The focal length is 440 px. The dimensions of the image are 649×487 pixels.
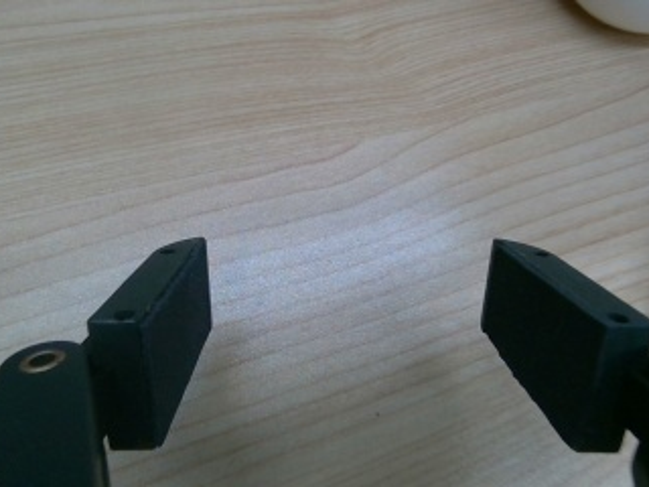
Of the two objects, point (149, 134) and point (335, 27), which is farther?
point (335, 27)

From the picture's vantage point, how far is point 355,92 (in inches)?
6.18

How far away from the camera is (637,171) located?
0.151 m

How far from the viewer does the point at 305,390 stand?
11.1 centimetres

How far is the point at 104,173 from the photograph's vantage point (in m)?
0.133

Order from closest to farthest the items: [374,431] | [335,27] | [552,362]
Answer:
1. [552,362]
2. [374,431]
3. [335,27]

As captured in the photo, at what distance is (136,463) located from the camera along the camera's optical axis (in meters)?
0.100

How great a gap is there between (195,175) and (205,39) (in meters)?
0.062

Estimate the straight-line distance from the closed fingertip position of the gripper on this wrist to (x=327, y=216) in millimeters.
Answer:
26

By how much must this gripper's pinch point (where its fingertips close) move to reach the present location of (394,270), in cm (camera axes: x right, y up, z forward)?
(1.5, 0.0, 1.3)

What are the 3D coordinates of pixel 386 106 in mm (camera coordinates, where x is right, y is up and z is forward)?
(21, 48, 155)

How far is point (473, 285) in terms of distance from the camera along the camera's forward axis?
0.127m

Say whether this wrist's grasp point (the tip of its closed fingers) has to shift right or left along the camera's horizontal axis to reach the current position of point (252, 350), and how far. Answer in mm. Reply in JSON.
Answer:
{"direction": "left", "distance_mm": 24}

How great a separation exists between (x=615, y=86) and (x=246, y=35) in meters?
0.140

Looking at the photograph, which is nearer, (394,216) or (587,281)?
(587,281)

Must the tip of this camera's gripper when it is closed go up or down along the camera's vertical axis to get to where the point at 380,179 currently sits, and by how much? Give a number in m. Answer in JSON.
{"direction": "up", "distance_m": 0.028}

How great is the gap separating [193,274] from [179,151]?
0.226 ft

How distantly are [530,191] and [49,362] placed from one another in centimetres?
13.8

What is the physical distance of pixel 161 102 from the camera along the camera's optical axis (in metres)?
0.148

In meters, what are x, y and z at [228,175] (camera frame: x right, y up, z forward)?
(-0.030, 0.021, 0.137)

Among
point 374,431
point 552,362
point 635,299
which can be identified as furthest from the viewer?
point 635,299

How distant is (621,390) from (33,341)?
0.127m

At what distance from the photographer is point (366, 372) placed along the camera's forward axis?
114 mm

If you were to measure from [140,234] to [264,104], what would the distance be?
6.1 centimetres

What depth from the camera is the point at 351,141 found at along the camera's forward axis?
5.78 inches

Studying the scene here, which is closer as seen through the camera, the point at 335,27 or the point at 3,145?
the point at 3,145

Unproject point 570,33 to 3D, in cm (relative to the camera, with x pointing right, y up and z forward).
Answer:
(9.9, 8.5, 18.0)
